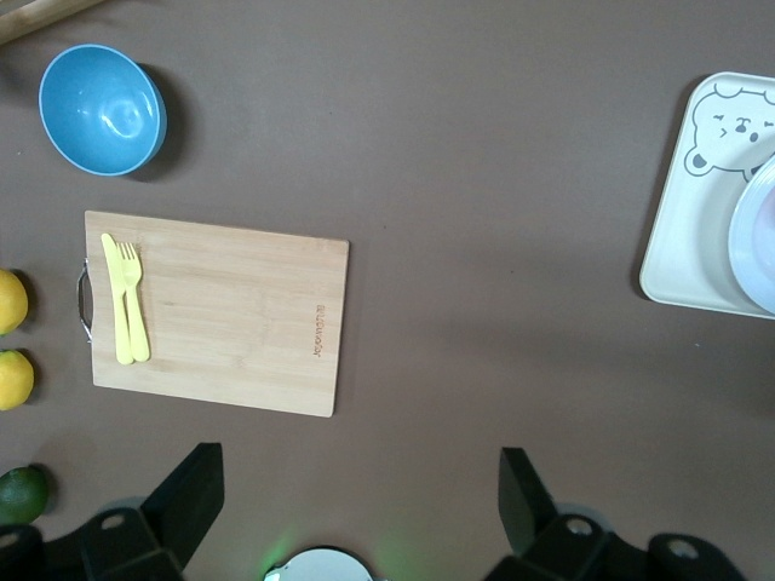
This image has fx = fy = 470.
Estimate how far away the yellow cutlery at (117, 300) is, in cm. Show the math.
True size ≈ 16.9 cm
Opposite edges: (109, 235), (126, 364)
Size in the image = sqrt((126 - 109)^2 + (364 - 235)^2) = 130 px
Depth = focal length * true size / size in the image = 470 * 16.9 / 130 = 61.1 cm
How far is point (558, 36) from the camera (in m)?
0.520
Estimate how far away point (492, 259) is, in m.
0.583
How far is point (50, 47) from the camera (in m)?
0.545
